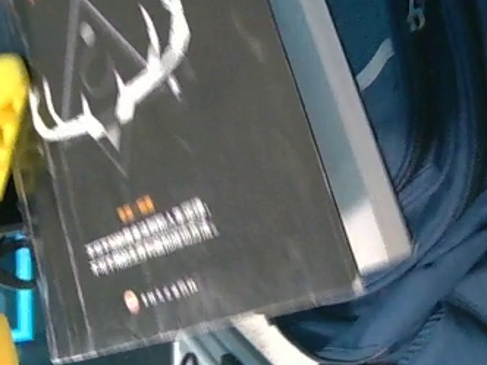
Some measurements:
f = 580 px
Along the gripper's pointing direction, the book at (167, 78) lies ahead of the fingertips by ten centimetres.
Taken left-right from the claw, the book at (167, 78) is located three centimetres left.
